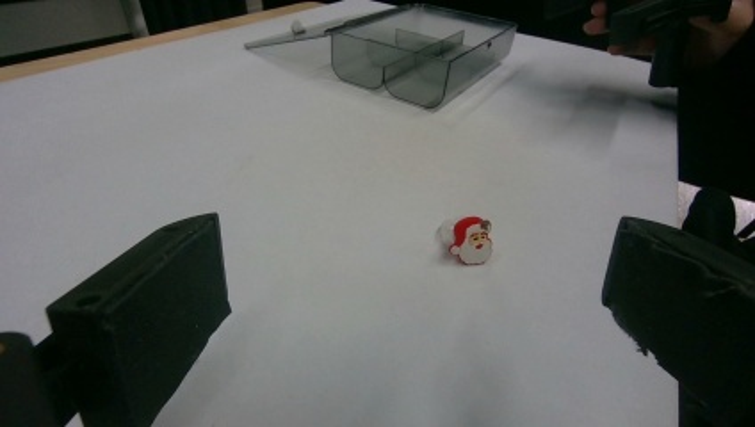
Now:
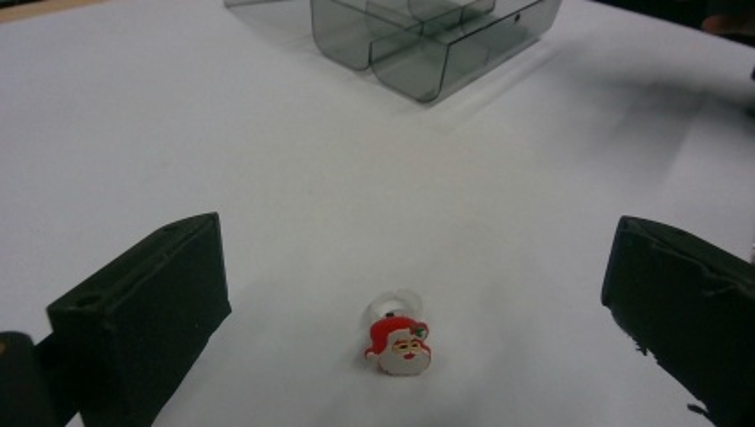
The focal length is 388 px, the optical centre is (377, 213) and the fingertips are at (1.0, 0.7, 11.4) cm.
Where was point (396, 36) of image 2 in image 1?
[397, 63]
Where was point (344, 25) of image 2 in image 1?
[354, 57]
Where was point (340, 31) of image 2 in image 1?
[351, 61]
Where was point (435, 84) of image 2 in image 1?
[438, 93]
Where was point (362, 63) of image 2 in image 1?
[376, 82]
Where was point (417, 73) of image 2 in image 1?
[423, 86]
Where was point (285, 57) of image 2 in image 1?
[310, 83]
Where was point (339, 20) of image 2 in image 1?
[351, 52]
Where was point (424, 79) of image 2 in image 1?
[427, 91]
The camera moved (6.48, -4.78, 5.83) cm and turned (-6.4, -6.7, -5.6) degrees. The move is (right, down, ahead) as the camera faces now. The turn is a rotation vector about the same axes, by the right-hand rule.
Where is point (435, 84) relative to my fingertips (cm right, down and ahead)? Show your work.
In image 1: (438, 93)
Lens distortion: small
Corrected for the turn = (438, 93) rotated by (6.4, 6.7, 5.6) degrees = (504, 49)
Parallax in x = 504 - 435 = 69 px
Pixels from centre = 504 - 377 = 127 px
Depth = (focal length * move right - pixels from centre * move ahead) / parallax = (388 * 6.48 - 127 * 5.83) / 69 = (2514.24 - 740.41) / 69 = 1773.83 / 69 = 25.7 cm
Right of the camera = (x - centre x) * depth / focal length = (435 - 377) * 25.7 / 388 = 3.8 cm
Down from the camera = (y - centre y) * depth / focal length = (84 - 213) * 25.7 / 388 = -8.5 cm
Offset = (right, down, depth) - fingertips = (3.8, -8.5, 25.7) - (1.0, 0.7, 11.4) = (2.8, -9.2, 14.3) cm
Is that point where the fingertips would close? no
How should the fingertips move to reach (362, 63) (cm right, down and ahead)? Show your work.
In image 1: (376, 82)
Lens distortion: small
Corrected for the turn = (376, 82) rotated by (6.4, 6.7, 5.6) degrees = (438, 33)
Parallax in x = 438 - 362 = 76 px
Pixels from centre = 438 - 377 = 61 px
Depth = (focal length * move right - pixels from centre * move ahead) / parallax = (388 * 6.48 - 61 * 5.83) / 76 = (2514.24 - 355.63) / 76 = 2158.61 / 76 = 28.4 cm
Right of the camera ≈ -1.1 cm
Down from the camera ≈ -11.1 cm
Offset = (right, down, depth) - fingertips = (-1.1, -11.1, 28.4) - (1.0, 0.7, 11.4) = (-2.1, -11.8, 17.0) cm
Is that point where the fingertips would close? no
